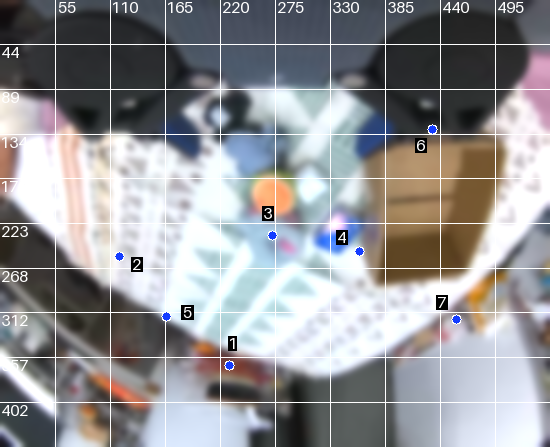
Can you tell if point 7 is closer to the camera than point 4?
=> nope
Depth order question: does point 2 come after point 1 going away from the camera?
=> nope
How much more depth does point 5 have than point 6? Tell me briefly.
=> Roughly 19.9 inches.
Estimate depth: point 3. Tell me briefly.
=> It's 12.9 inches away.
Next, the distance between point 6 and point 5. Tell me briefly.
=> roughly 26.8 inches
